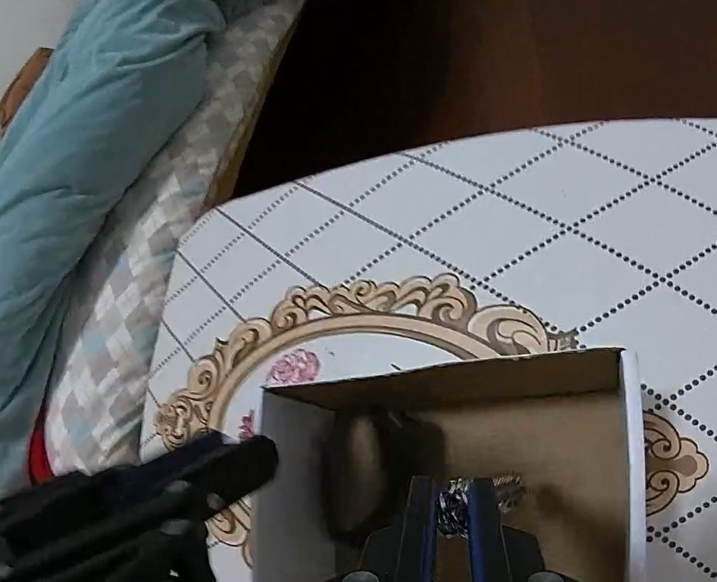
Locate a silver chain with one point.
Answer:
(452, 515)

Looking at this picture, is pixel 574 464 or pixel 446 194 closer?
pixel 574 464

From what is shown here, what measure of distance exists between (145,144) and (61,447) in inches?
13.63

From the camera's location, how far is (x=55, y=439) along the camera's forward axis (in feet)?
1.373

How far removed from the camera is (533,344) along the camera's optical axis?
0.798 feet

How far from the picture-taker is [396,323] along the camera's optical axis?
29.4 cm

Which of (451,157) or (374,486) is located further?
(451,157)

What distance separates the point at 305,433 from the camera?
0.259 meters

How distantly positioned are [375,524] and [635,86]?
0.946 metres

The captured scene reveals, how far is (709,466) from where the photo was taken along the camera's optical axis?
0.169 m

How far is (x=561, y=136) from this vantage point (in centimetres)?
28.4

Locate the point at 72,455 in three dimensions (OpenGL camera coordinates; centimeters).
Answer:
(-31.5, -15.3, -41.0)

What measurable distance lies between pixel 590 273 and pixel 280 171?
41.22 inches

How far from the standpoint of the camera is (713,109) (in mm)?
674

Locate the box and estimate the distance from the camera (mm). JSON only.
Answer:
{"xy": [633, 464], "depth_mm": 135}

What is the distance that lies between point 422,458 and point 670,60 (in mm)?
1002

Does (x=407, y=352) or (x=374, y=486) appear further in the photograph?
(x=407, y=352)

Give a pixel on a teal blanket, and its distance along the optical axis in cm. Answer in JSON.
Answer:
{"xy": [151, 48], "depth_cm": 46.2}

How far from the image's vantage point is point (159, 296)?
47.3 centimetres

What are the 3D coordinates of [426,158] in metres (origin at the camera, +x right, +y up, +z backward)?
(0.046, 0.099, -0.333)
